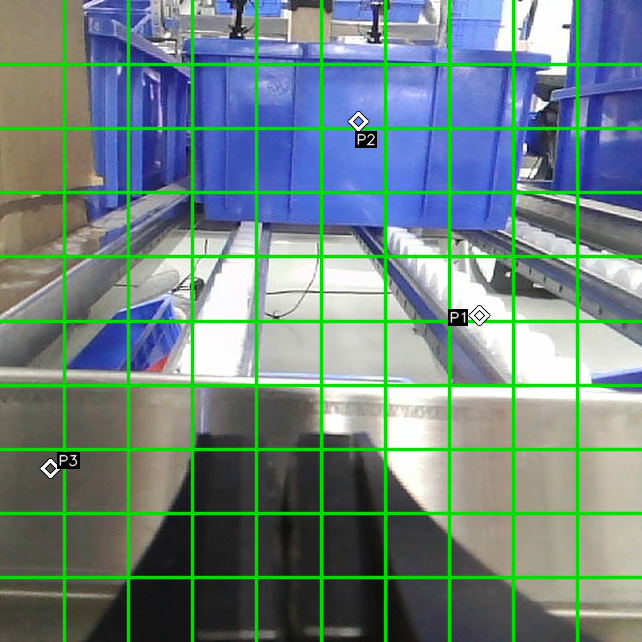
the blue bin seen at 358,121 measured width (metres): 0.181
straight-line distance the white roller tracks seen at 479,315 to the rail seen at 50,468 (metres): 0.267
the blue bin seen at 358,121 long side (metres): 0.341
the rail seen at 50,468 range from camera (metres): 0.205
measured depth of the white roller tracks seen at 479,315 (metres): 0.389
